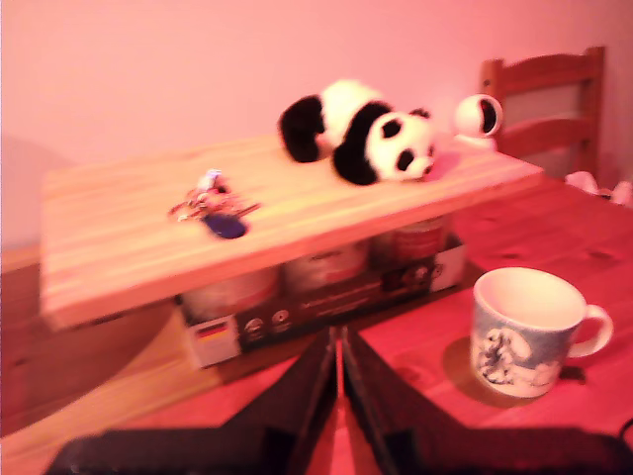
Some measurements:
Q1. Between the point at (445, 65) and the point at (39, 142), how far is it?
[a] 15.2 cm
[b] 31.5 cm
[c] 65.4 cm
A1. [c]

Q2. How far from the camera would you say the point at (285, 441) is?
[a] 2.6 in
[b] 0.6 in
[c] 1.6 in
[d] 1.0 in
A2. [a]

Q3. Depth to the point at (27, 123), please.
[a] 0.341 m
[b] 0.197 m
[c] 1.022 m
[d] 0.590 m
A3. [d]

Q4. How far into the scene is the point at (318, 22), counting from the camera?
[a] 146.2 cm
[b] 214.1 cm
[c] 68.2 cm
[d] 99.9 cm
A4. [c]

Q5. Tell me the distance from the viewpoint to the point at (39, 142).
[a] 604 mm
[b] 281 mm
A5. [a]

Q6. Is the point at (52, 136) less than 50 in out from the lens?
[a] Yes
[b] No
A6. [a]

